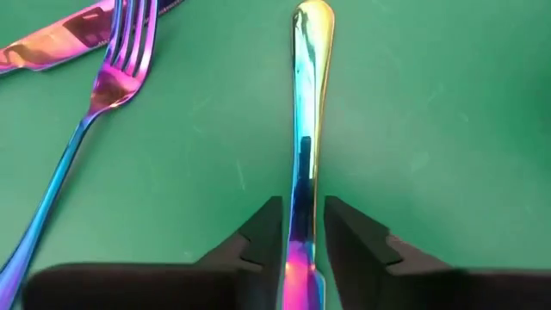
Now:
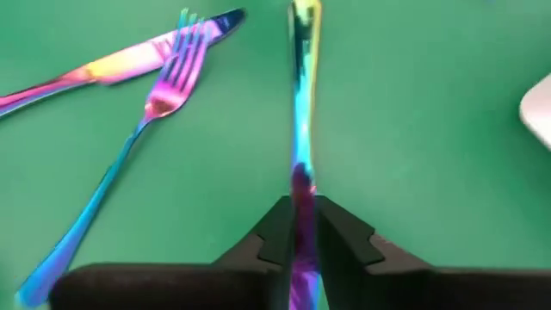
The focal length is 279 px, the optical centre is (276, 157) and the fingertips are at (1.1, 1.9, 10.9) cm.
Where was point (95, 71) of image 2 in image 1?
[22, 54]
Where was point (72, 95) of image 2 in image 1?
[3, 83]
